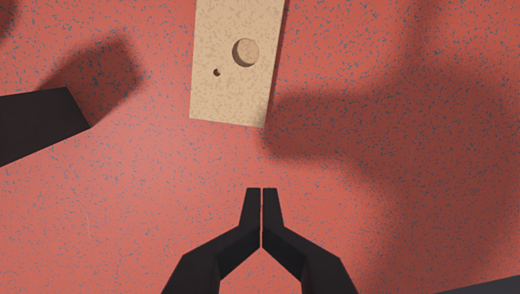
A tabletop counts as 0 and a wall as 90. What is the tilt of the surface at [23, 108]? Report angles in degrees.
90
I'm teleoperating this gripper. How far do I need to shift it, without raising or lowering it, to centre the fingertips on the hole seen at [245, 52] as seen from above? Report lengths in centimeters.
6
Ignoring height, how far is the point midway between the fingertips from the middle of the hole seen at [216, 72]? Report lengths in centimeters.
6
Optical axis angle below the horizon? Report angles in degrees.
71
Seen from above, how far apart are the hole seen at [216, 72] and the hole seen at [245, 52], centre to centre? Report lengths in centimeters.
2
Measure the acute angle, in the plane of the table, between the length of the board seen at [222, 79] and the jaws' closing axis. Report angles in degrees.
82
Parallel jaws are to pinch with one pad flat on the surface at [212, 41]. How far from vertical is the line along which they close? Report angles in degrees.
0
